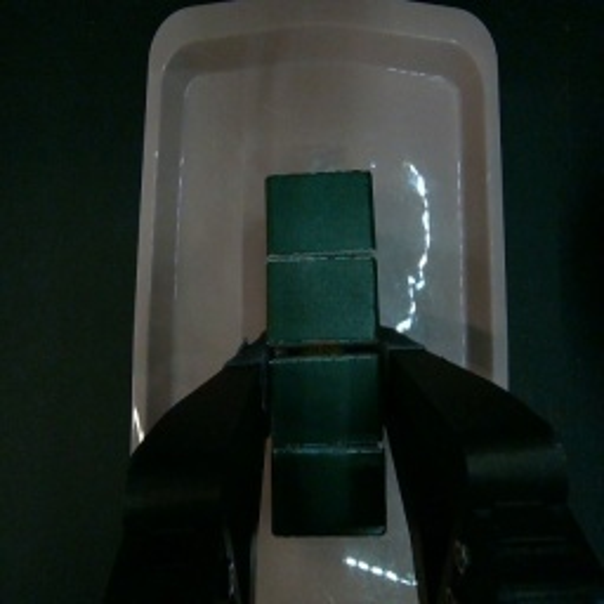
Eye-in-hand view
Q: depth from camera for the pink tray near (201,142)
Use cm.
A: 15.7 centimeters
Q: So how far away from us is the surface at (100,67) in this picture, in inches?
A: 6.4 inches
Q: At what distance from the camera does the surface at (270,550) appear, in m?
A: 0.146 meters
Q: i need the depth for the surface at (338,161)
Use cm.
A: 15.7 centimeters
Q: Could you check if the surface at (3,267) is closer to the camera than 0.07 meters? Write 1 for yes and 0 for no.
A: 0
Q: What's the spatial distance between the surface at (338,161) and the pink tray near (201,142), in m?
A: 0.058 meters
